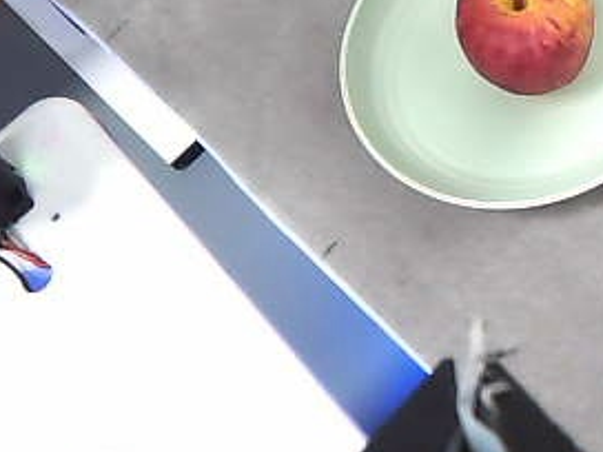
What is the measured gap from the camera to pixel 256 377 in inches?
21.04

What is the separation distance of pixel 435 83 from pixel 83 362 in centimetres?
24.6

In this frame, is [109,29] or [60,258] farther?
[109,29]

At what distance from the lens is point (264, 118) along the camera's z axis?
598 millimetres

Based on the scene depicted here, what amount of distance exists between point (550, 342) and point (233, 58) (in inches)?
10.54

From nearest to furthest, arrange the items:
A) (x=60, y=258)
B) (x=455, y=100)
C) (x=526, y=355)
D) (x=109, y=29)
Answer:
1. (x=526, y=355)
2. (x=455, y=100)
3. (x=60, y=258)
4. (x=109, y=29)

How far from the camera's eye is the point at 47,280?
23.67 inches

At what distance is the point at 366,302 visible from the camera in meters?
0.530

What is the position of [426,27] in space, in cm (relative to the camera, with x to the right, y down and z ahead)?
(7.2, -11.6, 57.4)

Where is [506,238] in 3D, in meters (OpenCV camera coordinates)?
(0.107, 0.007, 0.515)

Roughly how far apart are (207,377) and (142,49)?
224 millimetres

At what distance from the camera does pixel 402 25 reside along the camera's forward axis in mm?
576

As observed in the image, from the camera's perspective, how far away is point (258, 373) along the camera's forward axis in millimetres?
535

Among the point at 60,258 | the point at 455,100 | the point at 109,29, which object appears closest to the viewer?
the point at 455,100

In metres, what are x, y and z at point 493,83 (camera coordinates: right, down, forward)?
(0.100, -0.076, 0.517)

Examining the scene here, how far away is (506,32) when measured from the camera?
489 mm

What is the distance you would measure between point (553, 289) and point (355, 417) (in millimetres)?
119

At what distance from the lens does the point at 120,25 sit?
2.185 ft

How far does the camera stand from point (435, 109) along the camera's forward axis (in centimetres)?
55.4

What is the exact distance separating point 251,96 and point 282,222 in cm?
8.7

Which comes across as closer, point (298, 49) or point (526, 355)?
point (526, 355)
